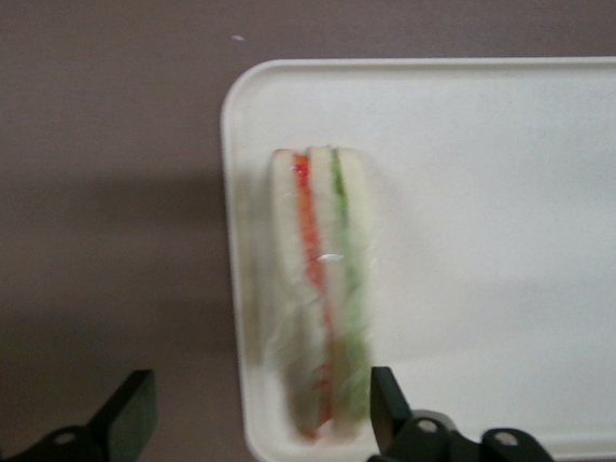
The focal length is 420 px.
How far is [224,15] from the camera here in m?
0.23

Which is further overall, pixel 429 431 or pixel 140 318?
pixel 140 318

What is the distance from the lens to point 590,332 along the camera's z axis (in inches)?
10.86

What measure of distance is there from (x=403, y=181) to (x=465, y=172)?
0.127 feet

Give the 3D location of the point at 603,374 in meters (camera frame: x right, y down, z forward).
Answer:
(0.208, 0.101, 0.283)

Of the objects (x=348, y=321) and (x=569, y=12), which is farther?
(x=569, y=12)

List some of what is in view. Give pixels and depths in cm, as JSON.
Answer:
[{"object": "tray", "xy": [513, 242], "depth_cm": 26.1}, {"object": "sandwich", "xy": [325, 295], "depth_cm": 17.8}]

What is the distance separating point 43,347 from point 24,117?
0.480 ft

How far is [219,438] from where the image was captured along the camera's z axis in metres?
0.30

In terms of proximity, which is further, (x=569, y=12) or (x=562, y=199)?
(x=562, y=199)

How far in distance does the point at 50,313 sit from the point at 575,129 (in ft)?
1.15

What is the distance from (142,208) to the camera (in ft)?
0.85

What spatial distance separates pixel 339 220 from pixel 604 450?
281 mm

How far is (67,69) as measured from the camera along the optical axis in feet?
0.79

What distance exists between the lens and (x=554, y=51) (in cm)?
23.6

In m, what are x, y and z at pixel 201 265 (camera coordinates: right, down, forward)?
(-0.067, 0.022, 0.267)

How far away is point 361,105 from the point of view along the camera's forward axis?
0.796 feet

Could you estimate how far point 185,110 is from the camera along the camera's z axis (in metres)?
0.24
